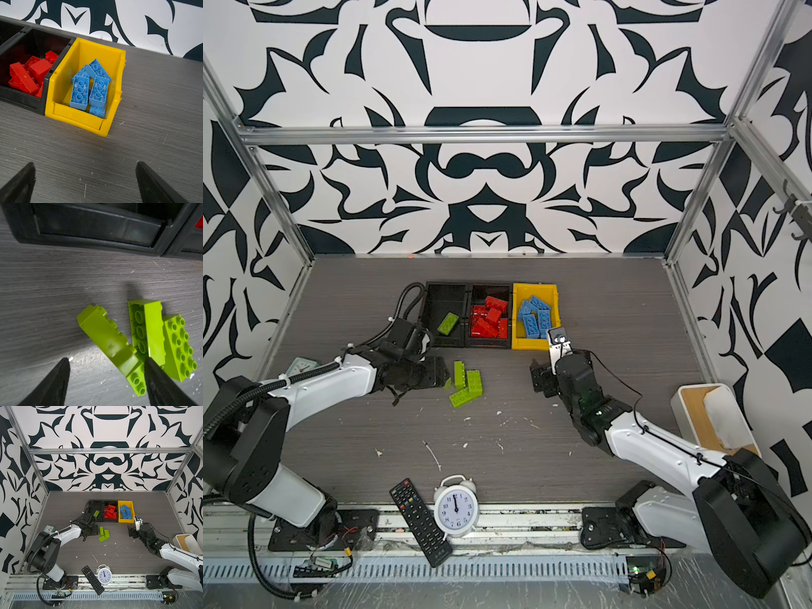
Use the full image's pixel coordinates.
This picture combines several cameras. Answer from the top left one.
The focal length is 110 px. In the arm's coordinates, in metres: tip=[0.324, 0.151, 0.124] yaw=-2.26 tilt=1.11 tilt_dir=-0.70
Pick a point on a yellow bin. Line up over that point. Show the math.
Yellow bin: at (82, 121)
Spot straight below the gripper: (83, 180)
Error right in the image ≈ -0.004 m
Error up in the image ≈ 0.081 m
Image right, in the arm's axes = (cos(yaw), sin(yaw)) = (cos(-2.26), sin(-2.26)) = (-0.636, -0.772)
Image up, in the arm's axes = (-sin(yaw), cos(yaw)) = (0.772, -0.636)
Move = error right × image right + error up × image up = -0.004 × (-0.636, -0.772) + 0.081 × (0.772, -0.636) = (0.065, -0.048) m
Goal = tip + move = (0.324, 0.151) + (0.065, -0.048) = (0.389, 0.103) m
Distance to move = √(0.065² + (-0.048)²) = 0.081 m
Lined up to begin with (within 0.02 m)? 0.081 ≥ 0.02, so no
